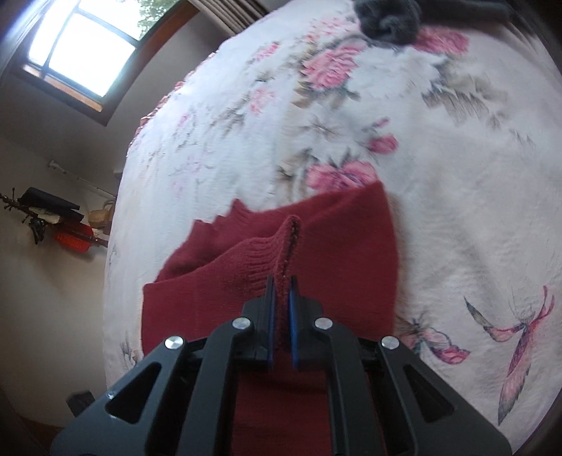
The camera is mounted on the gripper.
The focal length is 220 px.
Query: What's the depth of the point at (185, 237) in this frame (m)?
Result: 0.386
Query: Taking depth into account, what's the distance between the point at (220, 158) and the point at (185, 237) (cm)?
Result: 17.0
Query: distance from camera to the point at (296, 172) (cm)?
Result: 26.5
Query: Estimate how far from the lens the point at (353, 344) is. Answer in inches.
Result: 2.6
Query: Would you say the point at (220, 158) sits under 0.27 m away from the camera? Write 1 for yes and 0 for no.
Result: 0
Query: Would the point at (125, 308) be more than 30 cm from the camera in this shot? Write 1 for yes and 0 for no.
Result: 1
